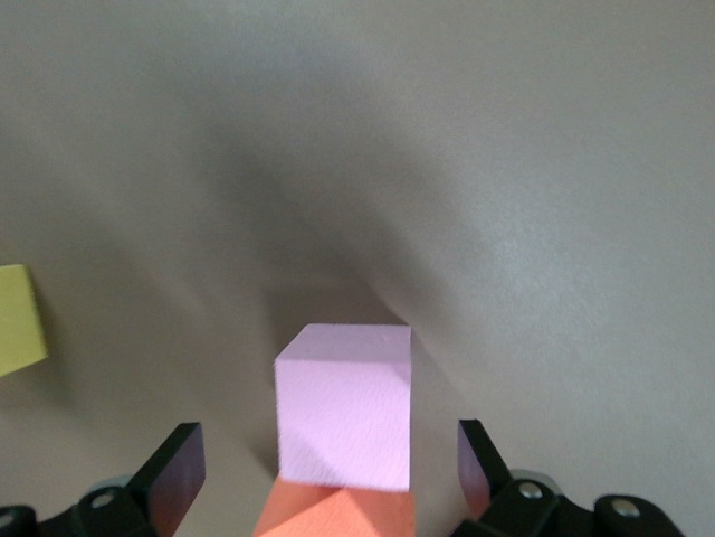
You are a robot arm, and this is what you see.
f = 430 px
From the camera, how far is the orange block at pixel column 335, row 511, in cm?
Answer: approximately 19.8 cm
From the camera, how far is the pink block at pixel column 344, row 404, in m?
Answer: approximately 0.186 m
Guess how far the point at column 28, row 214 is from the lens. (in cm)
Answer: approximately 26.5 cm
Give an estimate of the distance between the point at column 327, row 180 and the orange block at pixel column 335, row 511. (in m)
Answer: approximately 0.165 m
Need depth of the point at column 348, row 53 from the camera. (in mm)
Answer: approximately 226 mm
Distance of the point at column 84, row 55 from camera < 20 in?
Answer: yes
